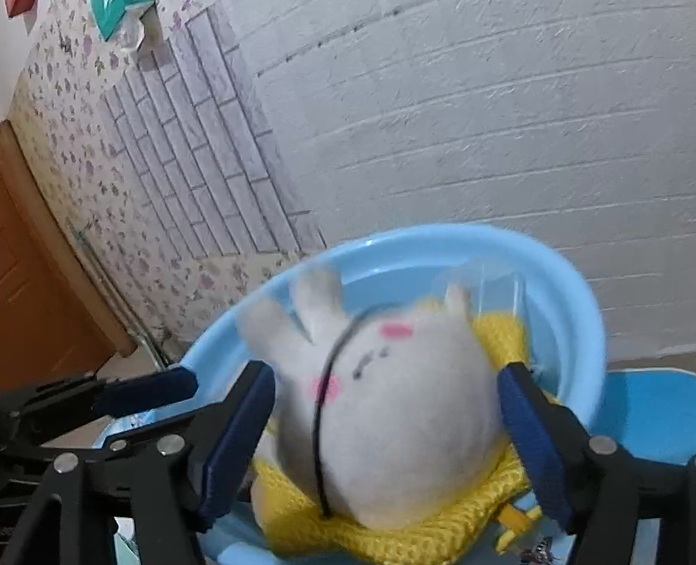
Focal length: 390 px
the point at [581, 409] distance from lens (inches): 4.5
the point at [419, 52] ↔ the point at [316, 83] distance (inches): 7.9
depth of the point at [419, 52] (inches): 20.6
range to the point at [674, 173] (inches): 17.2
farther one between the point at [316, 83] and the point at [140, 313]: point at [140, 313]
